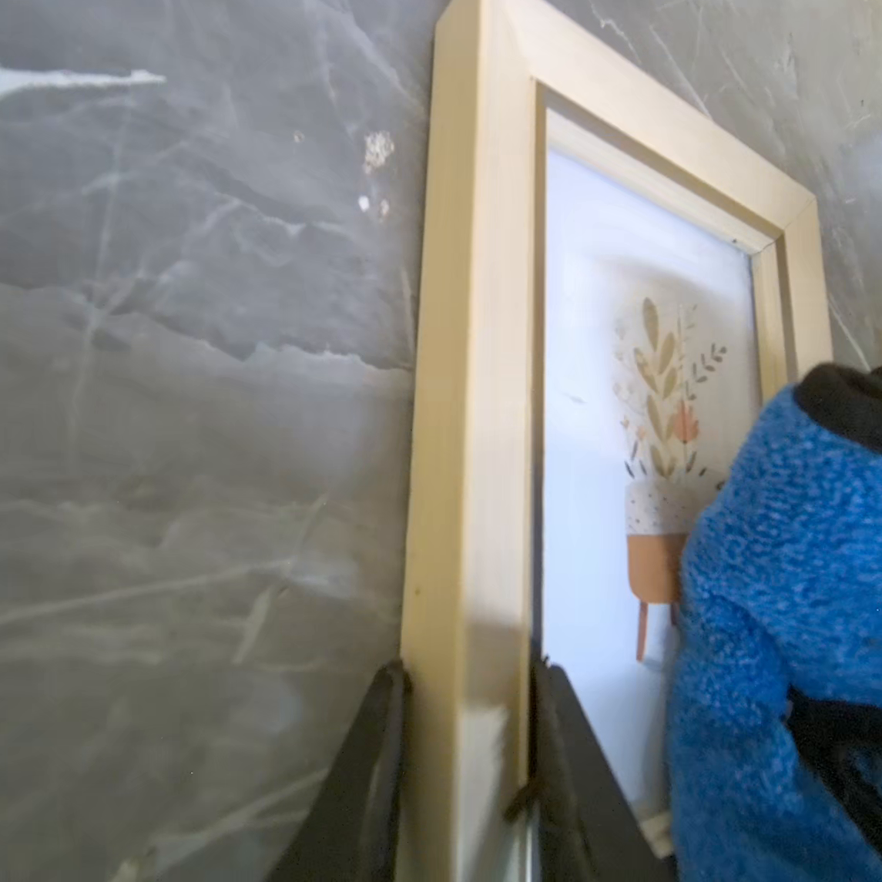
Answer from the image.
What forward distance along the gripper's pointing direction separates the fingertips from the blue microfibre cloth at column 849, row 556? About 11 millimeters.
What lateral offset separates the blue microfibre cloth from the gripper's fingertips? 73 millimeters right.
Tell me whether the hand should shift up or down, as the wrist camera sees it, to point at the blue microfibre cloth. Up.
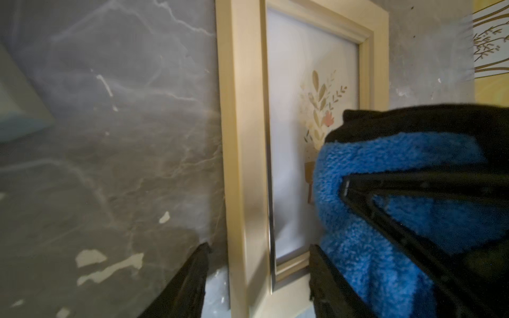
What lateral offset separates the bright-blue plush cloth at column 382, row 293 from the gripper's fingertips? 51 millimeters right.
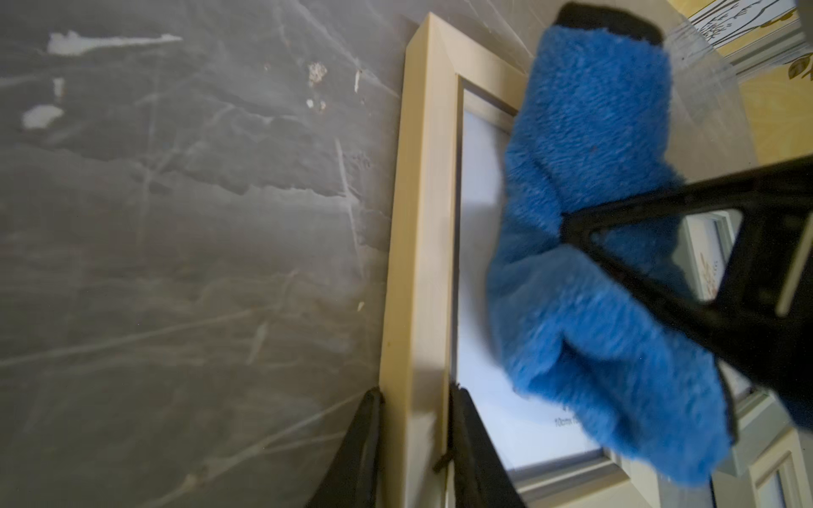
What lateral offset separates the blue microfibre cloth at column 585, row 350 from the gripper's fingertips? 59 millimeters right.
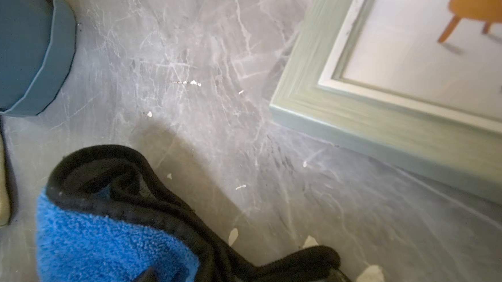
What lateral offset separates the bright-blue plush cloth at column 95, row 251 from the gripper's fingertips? 67 millimeters left.
